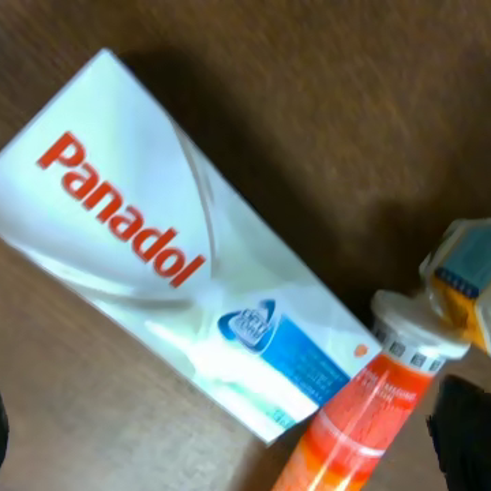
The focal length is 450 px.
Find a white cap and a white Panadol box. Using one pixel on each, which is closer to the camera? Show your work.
White cap: at (403, 313), depth ≈ 14.7 cm
White Panadol box: at (100, 192), depth ≈ 11.3 cm
Depths: 11.3 < 14.7
Closer: white Panadol box
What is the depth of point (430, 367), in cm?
14.6
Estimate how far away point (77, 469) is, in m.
0.171
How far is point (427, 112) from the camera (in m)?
0.153
